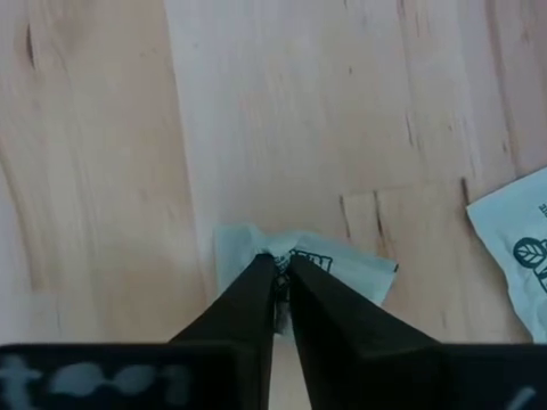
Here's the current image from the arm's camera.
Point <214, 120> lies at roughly 3.9 in from the camera.
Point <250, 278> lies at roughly 3.4 in from the camera.
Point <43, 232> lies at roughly 3.9 in from the camera.
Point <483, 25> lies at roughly 4.0 in from the camera.
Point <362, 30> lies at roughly 4.0 in from the camera.
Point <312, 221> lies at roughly 4.0 in from the camera.
